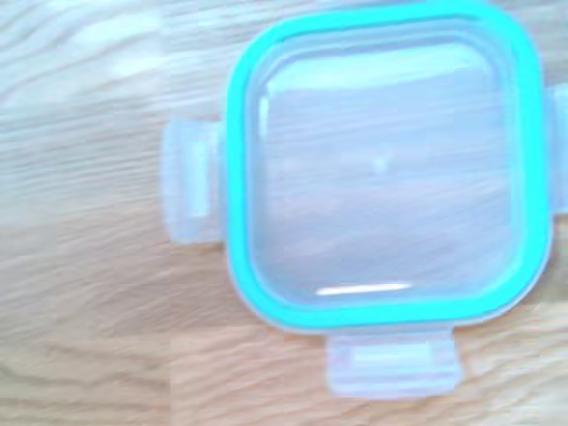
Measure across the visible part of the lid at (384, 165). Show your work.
Real size: about 12.7 cm
Edge pixels: (227, 174), (546, 156)
Apparent size = sqrt((546 - 227)^2 + (174 - 156)^2) = 320 px
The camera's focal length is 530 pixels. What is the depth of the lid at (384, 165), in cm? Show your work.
Distance = focal length * real size / apparent size = 530 * 12.7 / 320 = 21.0 cm
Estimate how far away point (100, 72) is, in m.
0.233
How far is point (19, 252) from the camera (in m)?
0.232
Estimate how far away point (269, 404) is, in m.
0.221
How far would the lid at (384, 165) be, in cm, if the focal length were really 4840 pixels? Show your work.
Distance = focal length * real size / apparent size = 4840 * 12.7 / 320 = 192.1 cm
